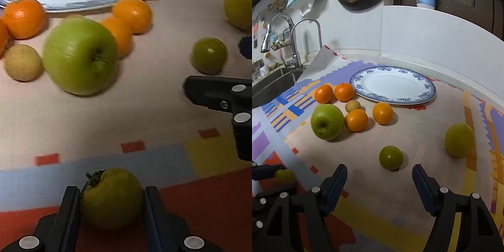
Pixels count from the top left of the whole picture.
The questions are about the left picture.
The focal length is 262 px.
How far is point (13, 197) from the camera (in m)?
0.131
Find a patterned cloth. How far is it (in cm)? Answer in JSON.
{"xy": [29, 111], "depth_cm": 16.9}
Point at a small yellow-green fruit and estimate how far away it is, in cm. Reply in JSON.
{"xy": [112, 209], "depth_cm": 10.5}
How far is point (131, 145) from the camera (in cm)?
15.2
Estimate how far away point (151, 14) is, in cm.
21.3
